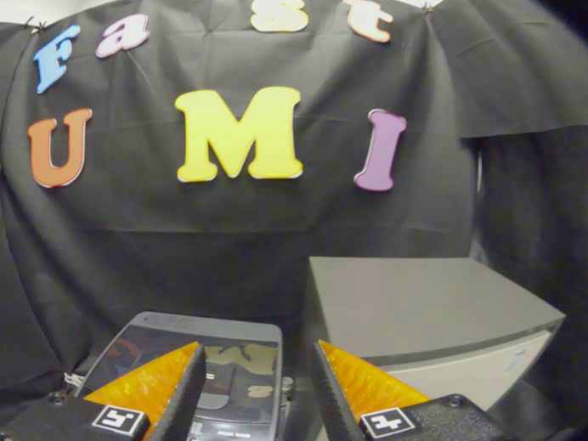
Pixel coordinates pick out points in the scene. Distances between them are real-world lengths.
Tell me the distance between the spot at x=365, y=224 and the spot at x=65, y=345. Answer in a sentence.
distance from the spot at x=365, y=224 to the spot at x=65, y=345 is roughly 132.6 cm
Tell me the distance between the spot at x=144, y=205 and the spot at x=386, y=408. Answer in a sentence.
distance from the spot at x=144, y=205 to the spot at x=386, y=408 is roughly 81.2 cm
Tell me the distance between the spot at x=44, y=308 and the spot at x=432, y=60. Answer in a sentence.
distance from the spot at x=44, y=308 to the spot at x=432, y=60 is roughly 183.2 cm
